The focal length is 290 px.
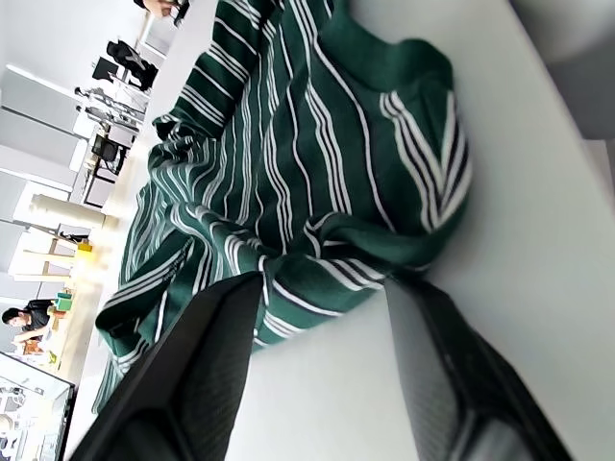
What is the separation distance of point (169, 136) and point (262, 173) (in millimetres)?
192

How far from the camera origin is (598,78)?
0.075 meters

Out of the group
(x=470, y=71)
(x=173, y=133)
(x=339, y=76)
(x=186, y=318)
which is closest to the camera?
(x=186, y=318)

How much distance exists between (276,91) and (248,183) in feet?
0.210

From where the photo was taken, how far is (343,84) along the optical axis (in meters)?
0.129

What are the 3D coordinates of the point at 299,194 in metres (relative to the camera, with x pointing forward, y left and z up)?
(0.133, 0.007, 0.026)

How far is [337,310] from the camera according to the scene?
0.099 metres

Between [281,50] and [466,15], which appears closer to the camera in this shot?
[466,15]

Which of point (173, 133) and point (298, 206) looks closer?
point (298, 206)

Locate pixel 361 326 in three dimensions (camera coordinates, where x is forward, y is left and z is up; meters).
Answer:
(0.101, -0.016, -0.026)

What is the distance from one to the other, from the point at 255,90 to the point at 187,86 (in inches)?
3.02

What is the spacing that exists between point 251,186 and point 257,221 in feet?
0.116

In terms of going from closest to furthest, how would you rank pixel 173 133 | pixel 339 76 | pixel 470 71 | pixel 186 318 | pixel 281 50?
pixel 186 318, pixel 470 71, pixel 339 76, pixel 281 50, pixel 173 133

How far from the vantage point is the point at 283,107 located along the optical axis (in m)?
0.170

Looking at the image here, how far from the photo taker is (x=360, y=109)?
0.120 m

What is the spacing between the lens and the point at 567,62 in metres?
0.080

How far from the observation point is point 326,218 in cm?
10.5

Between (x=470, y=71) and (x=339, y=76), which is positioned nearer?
(x=470, y=71)

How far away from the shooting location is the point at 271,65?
0.690 feet

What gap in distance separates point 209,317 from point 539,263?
0.081m

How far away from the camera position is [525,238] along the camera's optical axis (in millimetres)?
75

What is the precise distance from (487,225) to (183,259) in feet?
0.604

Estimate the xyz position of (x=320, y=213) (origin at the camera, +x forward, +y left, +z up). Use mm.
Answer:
(118, -2, 15)
